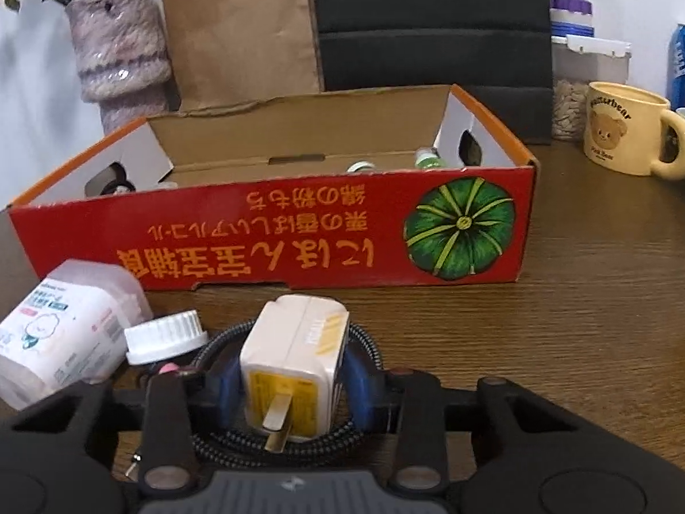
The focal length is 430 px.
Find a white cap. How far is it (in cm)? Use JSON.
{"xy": [166, 336], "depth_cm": 18.6}
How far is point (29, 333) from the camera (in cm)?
17.4
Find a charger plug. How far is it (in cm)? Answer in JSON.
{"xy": [293, 367], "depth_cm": 12.4}
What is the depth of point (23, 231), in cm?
26.0
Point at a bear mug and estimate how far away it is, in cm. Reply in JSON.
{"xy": [632, 129], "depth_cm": 30.9}
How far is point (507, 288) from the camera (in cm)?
22.4
